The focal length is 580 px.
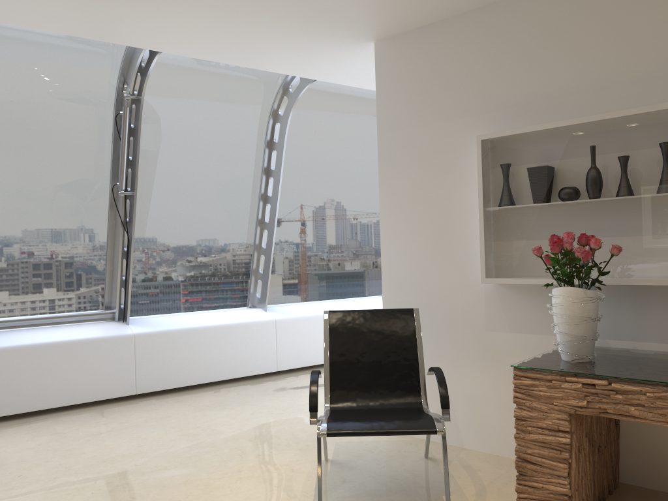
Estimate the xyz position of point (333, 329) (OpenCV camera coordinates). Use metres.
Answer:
(0.00, 0.51, 3.72)

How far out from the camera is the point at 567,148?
324cm

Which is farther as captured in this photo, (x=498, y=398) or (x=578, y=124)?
(x=498, y=398)

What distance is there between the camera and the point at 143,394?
18.8 ft

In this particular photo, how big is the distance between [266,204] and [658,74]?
4.22m

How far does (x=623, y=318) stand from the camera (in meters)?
3.21

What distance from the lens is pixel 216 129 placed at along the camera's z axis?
5.98 m

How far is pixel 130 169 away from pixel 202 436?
8.69ft

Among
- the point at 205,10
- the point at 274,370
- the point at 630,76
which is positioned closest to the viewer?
the point at 630,76

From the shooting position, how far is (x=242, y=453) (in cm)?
390

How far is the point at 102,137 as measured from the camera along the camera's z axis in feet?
17.6

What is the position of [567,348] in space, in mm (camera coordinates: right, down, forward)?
(1159, 488, 2876)

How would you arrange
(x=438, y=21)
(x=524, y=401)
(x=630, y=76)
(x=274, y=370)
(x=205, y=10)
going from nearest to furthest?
(x=524, y=401) → (x=630, y=76) → (x=205, y=10) → (x=438, y=21) → (x=274, y=370)

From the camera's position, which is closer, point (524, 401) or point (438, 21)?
point (524, 401)

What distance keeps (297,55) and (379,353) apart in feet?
7.99

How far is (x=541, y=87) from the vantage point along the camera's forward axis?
3.50 metres

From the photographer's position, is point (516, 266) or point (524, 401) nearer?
point (524, 401)

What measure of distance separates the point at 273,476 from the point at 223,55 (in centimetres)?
310

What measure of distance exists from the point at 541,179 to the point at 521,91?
2.04 feet

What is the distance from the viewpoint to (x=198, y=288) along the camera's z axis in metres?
6.34

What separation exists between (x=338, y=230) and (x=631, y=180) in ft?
14.7

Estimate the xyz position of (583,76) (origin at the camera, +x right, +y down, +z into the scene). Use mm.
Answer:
(1439, -1003, 3337)

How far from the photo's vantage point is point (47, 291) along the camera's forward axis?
215 inches
